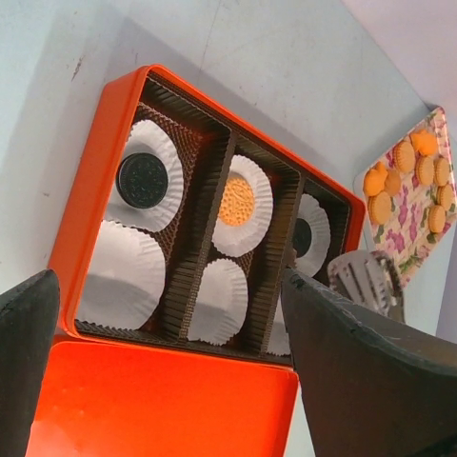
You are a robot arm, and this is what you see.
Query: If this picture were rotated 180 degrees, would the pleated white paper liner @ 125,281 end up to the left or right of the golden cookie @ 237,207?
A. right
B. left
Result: A.
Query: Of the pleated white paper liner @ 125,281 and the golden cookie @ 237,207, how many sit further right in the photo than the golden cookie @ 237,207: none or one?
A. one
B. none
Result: B.
